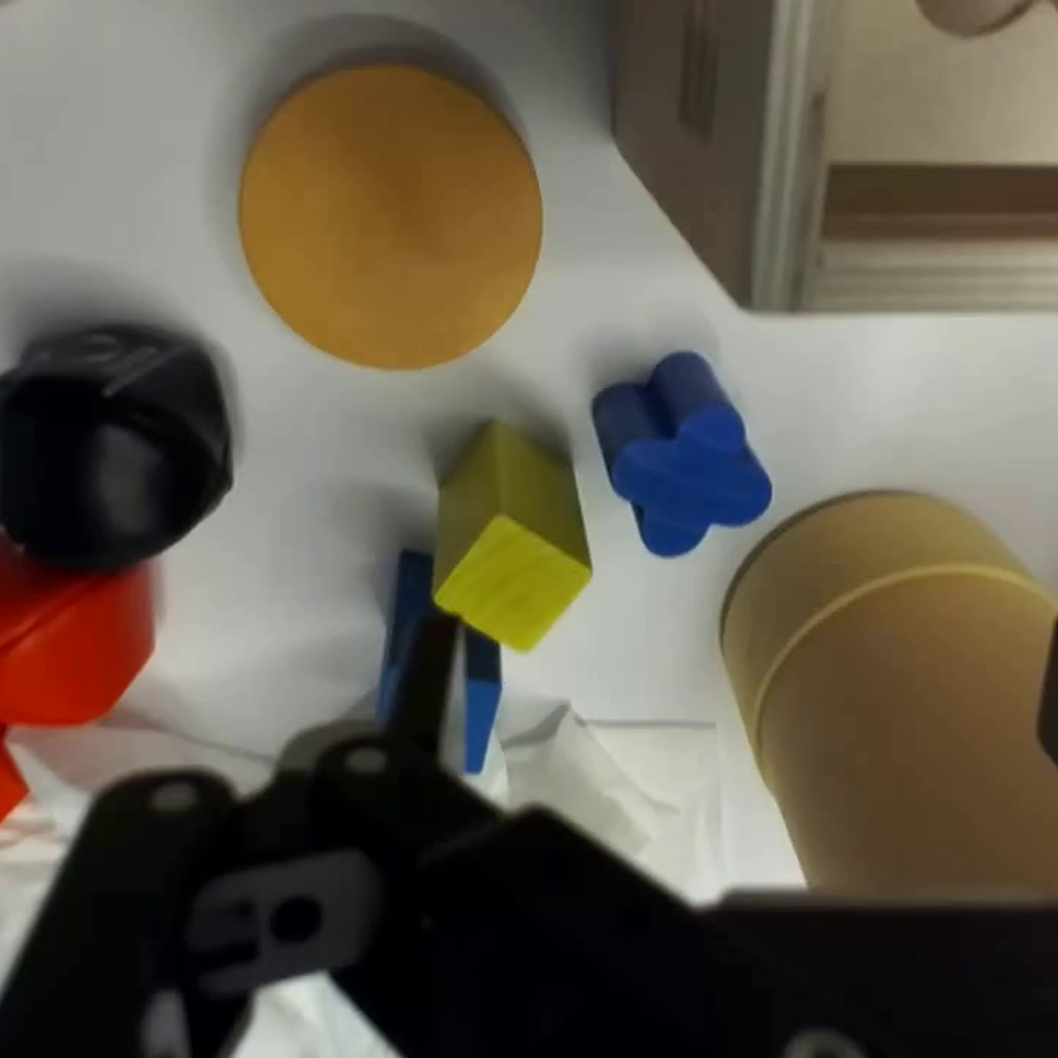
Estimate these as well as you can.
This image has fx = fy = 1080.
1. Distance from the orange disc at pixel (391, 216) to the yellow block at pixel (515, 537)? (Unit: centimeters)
Around 8.0 centimeters
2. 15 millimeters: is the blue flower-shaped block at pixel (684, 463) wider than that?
Yep
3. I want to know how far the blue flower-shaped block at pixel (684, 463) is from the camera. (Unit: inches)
Around 10.5 inches
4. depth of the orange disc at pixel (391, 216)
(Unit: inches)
Around 9.8 inches
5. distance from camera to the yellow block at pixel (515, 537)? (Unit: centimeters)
Around 24.8 centimeters
